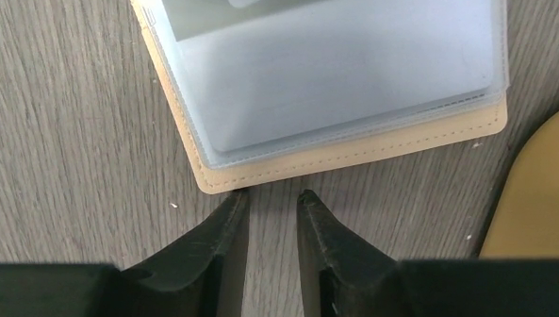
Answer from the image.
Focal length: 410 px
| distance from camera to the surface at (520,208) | 136 millimeters. |
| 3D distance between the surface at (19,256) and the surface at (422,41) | 166 millimeters. |
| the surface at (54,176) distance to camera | 142 millimeters. |
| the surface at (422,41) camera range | 113 millimeters. |
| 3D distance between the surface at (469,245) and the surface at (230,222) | 114 millimeters. |
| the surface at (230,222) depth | 107 millimeters. |
